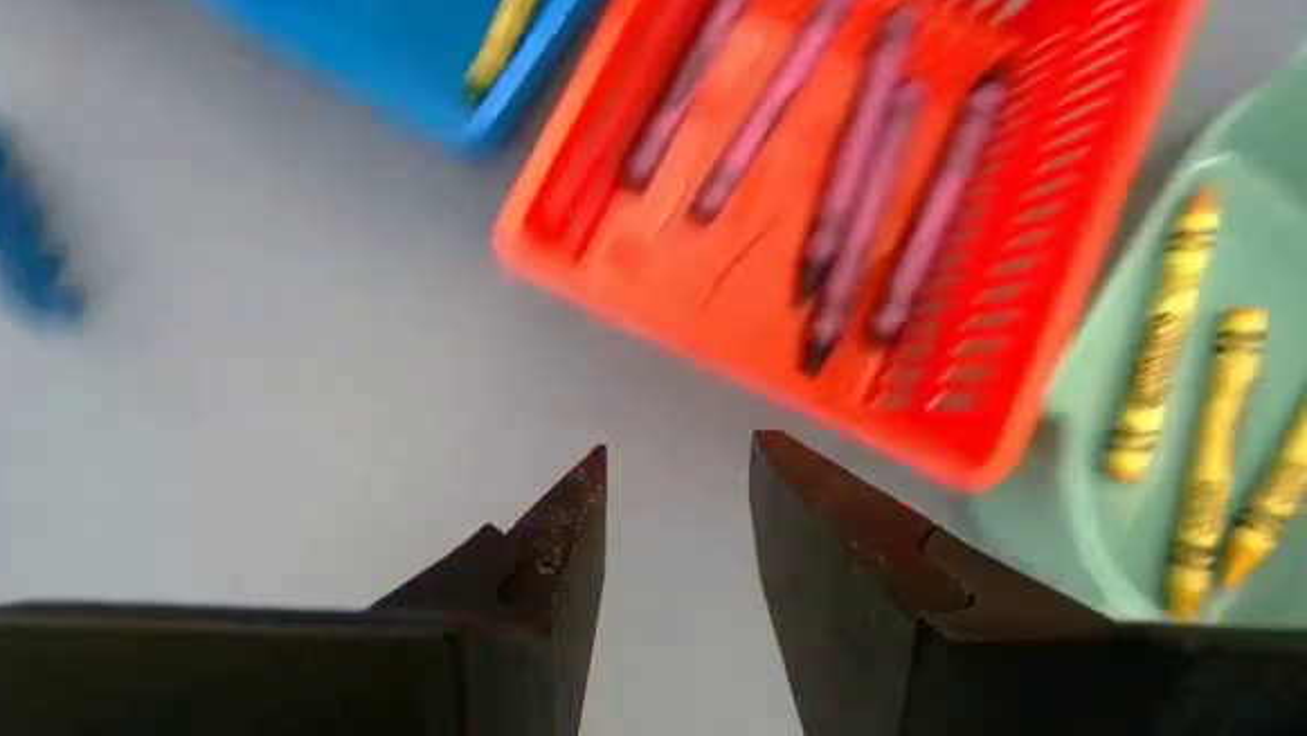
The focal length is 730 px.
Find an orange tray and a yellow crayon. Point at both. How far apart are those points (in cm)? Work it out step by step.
Orange tray: at (1060, 5), depth ≈ 19.7 cm
Yellow crayon: at (1134, 440), depth ≈ 19.3 cm
Offset in the image plane ≈ 11.9 cm
Depth offset = 19.7 - 19.3 = 0.4 cm
Total distance = √(offset in the image plane² + depth offset²) = √(11.9² + 0.4²) = 11.9 cm
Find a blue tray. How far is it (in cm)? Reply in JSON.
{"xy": [374, 7], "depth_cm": 20.7}
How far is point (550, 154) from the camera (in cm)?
14.7
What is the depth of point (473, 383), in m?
0.196
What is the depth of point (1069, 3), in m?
0.193
